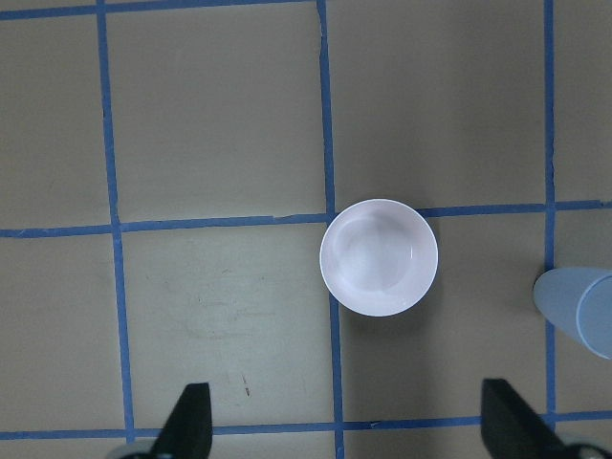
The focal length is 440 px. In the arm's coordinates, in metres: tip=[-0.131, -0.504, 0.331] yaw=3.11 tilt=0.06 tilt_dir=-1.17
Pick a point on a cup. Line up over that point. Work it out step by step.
Cup: at (572, 296)
Where the gripper would land: (327, 268)
Gap right in the picture ≈ 0.221 m
Gap up in the picture ≈ -0.018 m
Picture right, in the arm's axes = (cos(yaw), sin(yaw)) = (cos(3.11), sin(3.11)) = (-1.000, 0.032)
Picture up, in the arm's axes = (-sin(yaw), cos(yaw)) = (-0.032, -1.000)
Move = gap right · picture right + gap up · picture up = 0.221 · (-1.000, 0.032) + (-0.018) · (-0.032, -1.000) = (-0.220, 0.025) m
New position = tip + move = (-0.131, -0.504) + (-0.220, 0.025) = (-0.351, -0.479) m
Length of the move = √((-0.220)² + 0.025²) = 0.221 m
Already lined up (within 0.02 m)? 0.221 ≥ 0.02, so no
